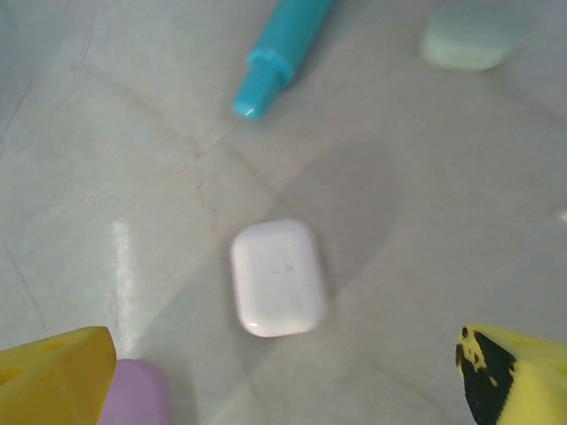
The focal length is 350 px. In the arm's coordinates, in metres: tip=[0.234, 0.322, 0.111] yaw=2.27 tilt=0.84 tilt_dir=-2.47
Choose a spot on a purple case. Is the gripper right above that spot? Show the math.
Purple case: pixel (134, 396)
Spot straight below the gripper: (278, 349)
Gap right in the image ≈ -0.067 m
Gap up in the image ≈ -0.021 m
Image right, in the arm's axes = (cos(yaw), sin(yaw)) = (cos(2.27), sin(2.27)) = (-0.644, 0.765)
Image up, in the arm's axes = (-sin(yaw), cos(yaw)) = (-0.765, -0.644)
Move = gap right * image right + gap up * image up = -0.067 * (-0.644, 0.765) + (-0.021) * (-0.765, -0.644) = (0.059, -0.038) m
Target = tip + move = (0.234, 0.322) + (0.059, -0.038) = (0.293, 0.284) m
Length of the move = sqrt(0.059^2 + (-0.038)^2) = 0.070 m
Lined up (within 0.02 m)? 0.070 >= 0.02, so no
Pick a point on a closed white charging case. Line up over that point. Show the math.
Closed white charging case: pixel (276, 277)
Spot straight below the gripper: (278, 349)
Gap right in the image ≈ -0.002 m
Gap up in the image ≈ 0.035 m
Image right, in the arm's axes = (cos(yaw), sin(yaw)) = (cos(2.27), sin(2.27)) = (-0.644, 0.765)
Image up, in the arm's axes = (-sin(yaw), cos(yaw)) = (-0.765, -0.644)
Move = gap right * image right + gap up * image up = -0.002 * (-0.644, 0.765) + 0.035 * (-0.765, -0.644) = (-0.025, -0.024) m
Target = tip + move = (0.234, 0.322) + (-0.025, -0.024) = (0.209, 0.298) m
Length of the move = sqrt((-0.025)^2 + (-0.024)^2) = 0.035 m
Lined up to begin with (within 0.02 m)? 0.035 >= 0.02, so no
